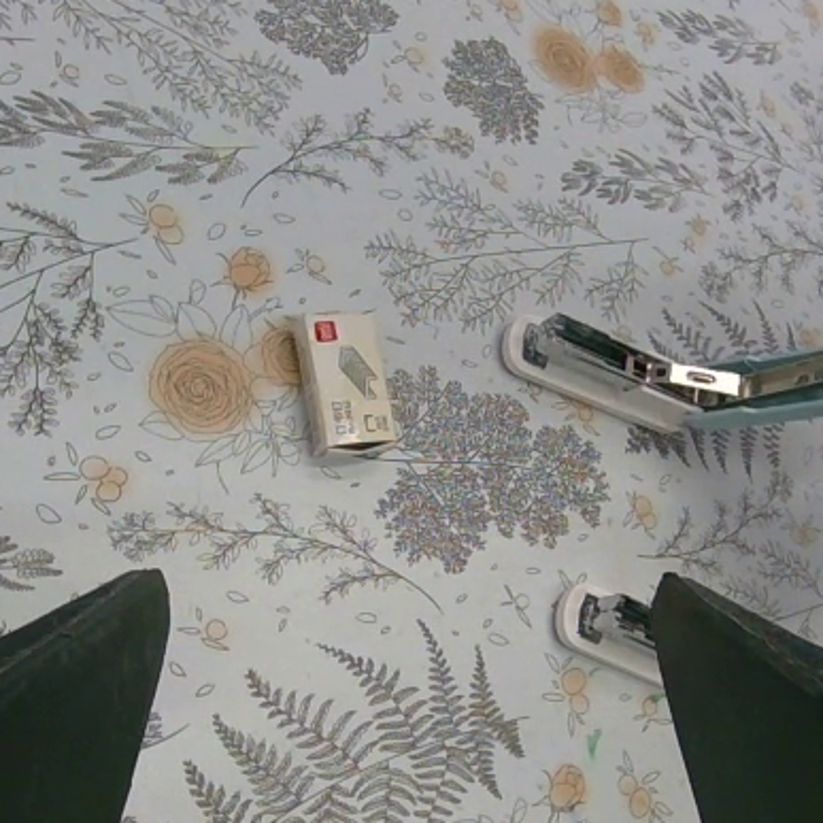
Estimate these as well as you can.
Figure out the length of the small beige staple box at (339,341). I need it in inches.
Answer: Approximately 2.3 in
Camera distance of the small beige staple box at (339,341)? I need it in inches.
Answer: Approximately 13.0 in
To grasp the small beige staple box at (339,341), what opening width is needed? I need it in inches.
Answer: Approximately 1.2 in
